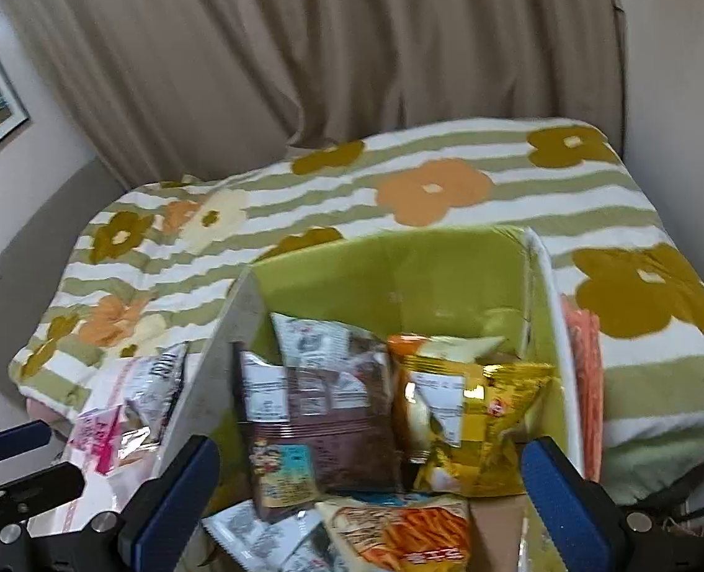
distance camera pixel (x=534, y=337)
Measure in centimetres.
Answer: 26.3 centimetres or so.
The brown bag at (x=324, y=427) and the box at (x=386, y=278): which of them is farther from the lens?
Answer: The box sits farther back.
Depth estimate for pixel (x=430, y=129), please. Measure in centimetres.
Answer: Roughly 107.4 centimetres.
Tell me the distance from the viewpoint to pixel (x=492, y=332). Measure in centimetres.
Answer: Estimated at 32.2 centimetres.
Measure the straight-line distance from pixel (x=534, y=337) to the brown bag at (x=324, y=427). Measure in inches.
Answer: approx 6.7 inches
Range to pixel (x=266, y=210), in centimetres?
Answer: It's 108.2 centimetres away.
